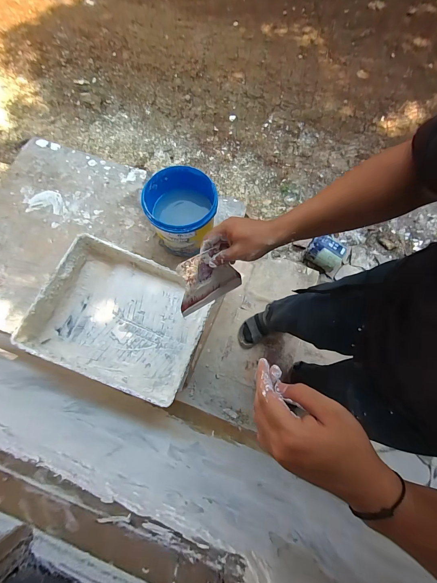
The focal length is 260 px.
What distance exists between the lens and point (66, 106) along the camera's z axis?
1.71 metres

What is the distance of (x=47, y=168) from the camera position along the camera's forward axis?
77.8cm

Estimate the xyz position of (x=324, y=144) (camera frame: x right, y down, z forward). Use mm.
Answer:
(683, -944, 1674)

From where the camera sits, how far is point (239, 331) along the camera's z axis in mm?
1165

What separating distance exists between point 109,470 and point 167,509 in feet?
0.34

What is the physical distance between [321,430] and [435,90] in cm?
280.1

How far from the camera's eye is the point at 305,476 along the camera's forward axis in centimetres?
22.3

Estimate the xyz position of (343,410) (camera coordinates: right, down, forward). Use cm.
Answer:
(10.3, 9.8, 21.7)

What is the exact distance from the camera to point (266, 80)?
1781 mm

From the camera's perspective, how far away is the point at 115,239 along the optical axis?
71.9 centimetres

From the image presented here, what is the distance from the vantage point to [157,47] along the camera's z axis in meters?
1.88

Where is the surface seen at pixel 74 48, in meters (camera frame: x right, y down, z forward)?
(-1.012, -1.728, 1.871)

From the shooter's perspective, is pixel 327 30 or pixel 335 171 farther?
pixel 327 30

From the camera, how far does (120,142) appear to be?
1630mm

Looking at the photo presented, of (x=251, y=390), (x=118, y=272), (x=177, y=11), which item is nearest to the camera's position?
(x=118, y=272)

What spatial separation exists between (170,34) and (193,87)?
1.817 ft

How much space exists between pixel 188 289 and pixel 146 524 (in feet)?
0.98

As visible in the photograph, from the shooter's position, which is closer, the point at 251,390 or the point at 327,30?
the point at 251,390

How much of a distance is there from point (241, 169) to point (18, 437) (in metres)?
1.60

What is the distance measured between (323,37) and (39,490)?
2843 mm

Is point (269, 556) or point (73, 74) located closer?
point (269, 556)

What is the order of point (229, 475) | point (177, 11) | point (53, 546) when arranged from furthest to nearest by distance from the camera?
point (177, 11) → point (229, 475) → point (53, 546)

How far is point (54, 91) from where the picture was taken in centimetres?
175.7
